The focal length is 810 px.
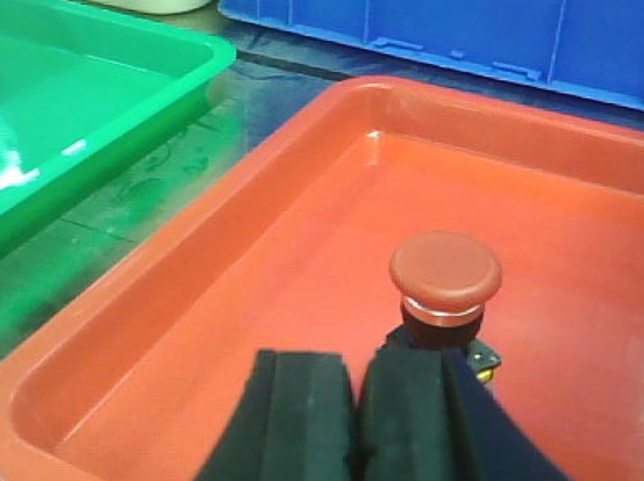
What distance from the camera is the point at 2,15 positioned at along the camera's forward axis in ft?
1.982

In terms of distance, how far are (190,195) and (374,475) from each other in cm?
36.2

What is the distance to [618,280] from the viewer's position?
0.381 m

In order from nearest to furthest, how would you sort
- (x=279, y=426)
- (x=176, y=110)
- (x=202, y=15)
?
(x=279, y=426) < (x=176, y=110) < (x=202, y=15)

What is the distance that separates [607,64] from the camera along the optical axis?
0.512m

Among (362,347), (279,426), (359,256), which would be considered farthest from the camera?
(359,256)

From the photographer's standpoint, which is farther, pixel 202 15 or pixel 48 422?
pixel 202 15

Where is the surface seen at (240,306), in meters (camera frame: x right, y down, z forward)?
(-0.037, 0.030, 0.367)

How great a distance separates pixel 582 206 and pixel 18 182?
287 millimetres

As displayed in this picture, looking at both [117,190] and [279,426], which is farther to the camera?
[117,190]

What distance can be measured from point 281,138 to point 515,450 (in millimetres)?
354

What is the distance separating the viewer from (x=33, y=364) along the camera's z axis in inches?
11.78

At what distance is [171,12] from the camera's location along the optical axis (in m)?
0.649

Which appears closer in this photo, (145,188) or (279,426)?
(279,426)

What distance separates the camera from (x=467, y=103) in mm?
466

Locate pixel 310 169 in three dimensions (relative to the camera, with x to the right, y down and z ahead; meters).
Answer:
(-0.006, -0.040, 0.447)

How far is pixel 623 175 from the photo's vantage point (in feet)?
1.428

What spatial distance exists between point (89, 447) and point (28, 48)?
0.380 metres

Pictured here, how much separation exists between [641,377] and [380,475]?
27.0 cm

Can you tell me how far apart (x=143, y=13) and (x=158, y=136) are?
0.214 m

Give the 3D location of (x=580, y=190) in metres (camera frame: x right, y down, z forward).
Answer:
(0.143, -0.028, 0.442)

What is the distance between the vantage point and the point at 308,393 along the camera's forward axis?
0.107m

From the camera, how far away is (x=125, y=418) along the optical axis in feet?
1.037
